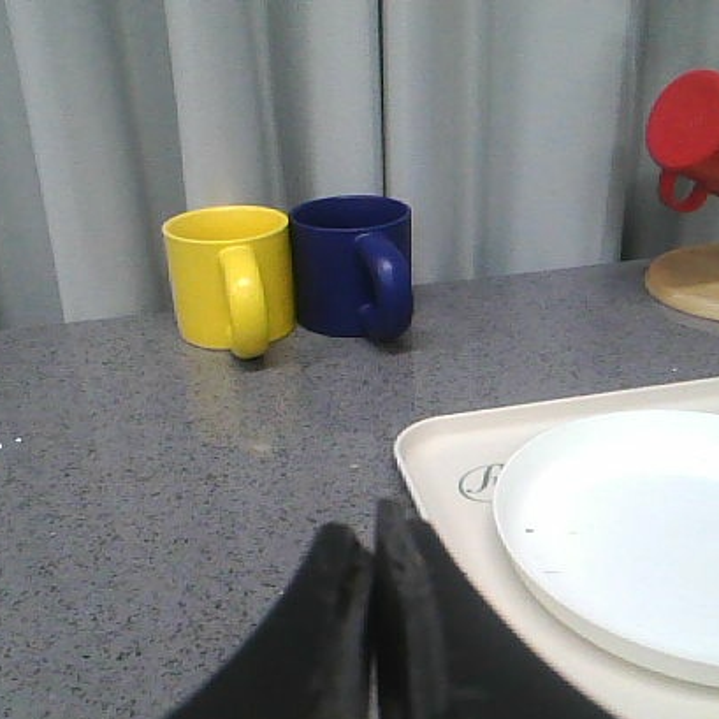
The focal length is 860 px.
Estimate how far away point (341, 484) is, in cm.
45.3
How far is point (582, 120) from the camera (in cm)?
67.3
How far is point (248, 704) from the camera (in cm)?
7.3
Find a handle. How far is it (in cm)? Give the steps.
Position in the image: (238, 259)
Endpoints: (238, 247), (252, 357)
Apparent size = √((252 − 238)² + (357 − 247)²) = 111 px
True size ≈ 7.3 cm
Distance from the camera = focal length × true size / apparent size = 860 × 7.3 / 111 = 56.6 cm
